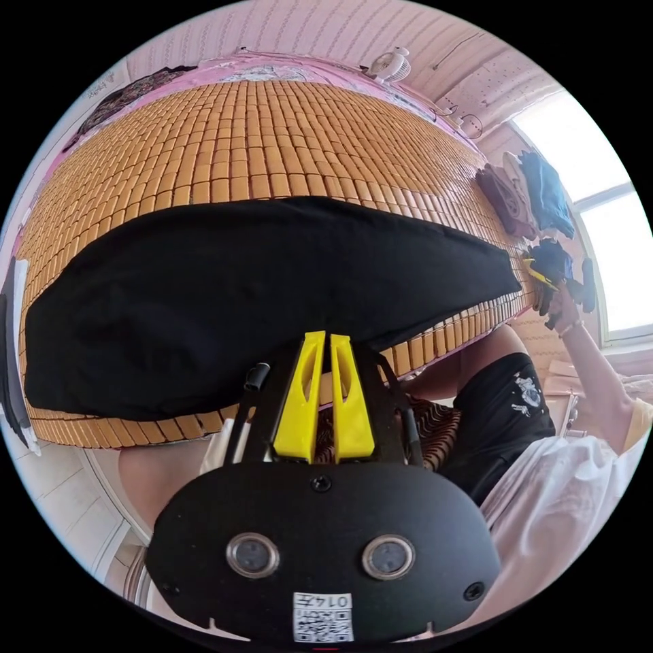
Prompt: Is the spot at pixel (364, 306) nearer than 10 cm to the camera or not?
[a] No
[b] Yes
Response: a

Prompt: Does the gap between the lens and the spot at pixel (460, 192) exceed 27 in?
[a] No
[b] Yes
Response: a

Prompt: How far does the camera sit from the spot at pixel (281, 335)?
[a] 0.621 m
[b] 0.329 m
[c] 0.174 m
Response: c

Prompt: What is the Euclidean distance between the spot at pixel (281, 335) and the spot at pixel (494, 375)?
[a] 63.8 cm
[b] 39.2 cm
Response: b

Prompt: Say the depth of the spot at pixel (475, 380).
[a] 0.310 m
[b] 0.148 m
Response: a

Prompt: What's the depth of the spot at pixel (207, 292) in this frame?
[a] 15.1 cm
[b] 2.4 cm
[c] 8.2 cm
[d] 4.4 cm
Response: a

